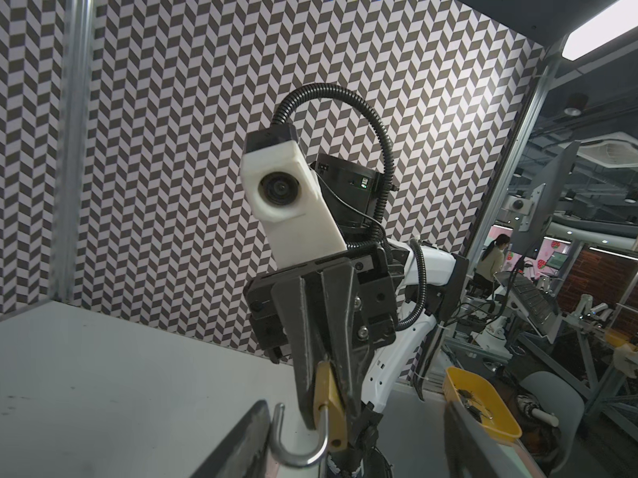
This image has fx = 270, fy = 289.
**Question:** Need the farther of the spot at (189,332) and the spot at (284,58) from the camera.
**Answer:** The spot at (189,332).

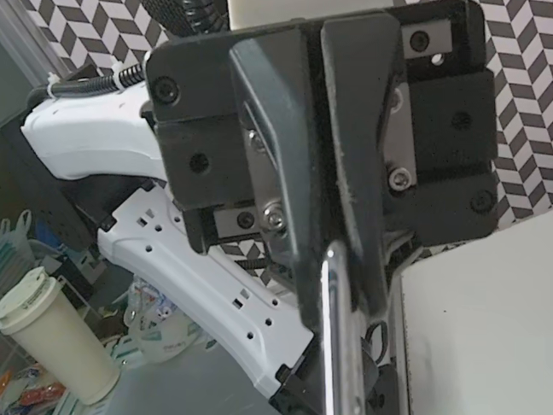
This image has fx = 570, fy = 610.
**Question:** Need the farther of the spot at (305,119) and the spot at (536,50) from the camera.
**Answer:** The spot at (536,50).

